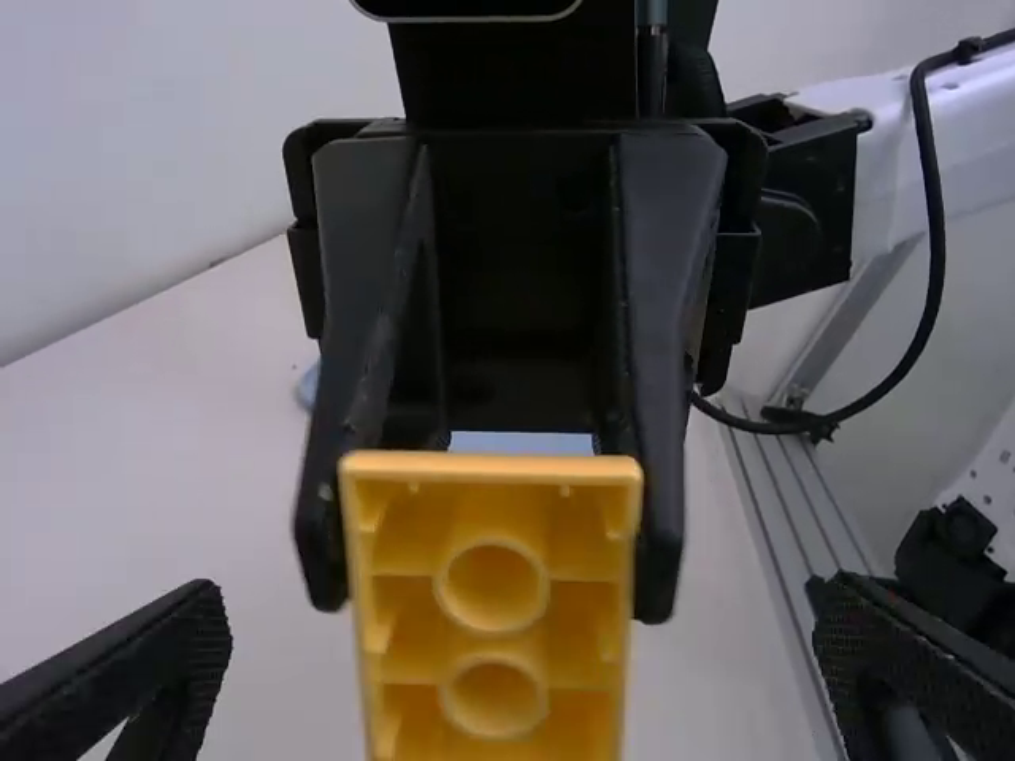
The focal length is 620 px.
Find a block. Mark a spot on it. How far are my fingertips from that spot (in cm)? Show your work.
Where the fingertips would meet: pixel (524, 611), depth ≈ 9.5 cm
Block: pixel (494, 609), depth ≈ 6.5 cm
Ahead = object depth - fingertip depth = 6.5 - 9.5 = -3.0 cm
Right of the fingertips ≈ -0.3 cm
Down from the fingertips ≈ -1.1 cm
Straight-line distance = sqrt(ahead^2 + right^2 + down^2) = sqrt((-3.0)^2 + (-0.3)^2 + (-1.1)^2) = 3.2 cm
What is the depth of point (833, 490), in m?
0.805
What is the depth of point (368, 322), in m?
0.082
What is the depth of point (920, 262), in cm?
82.4
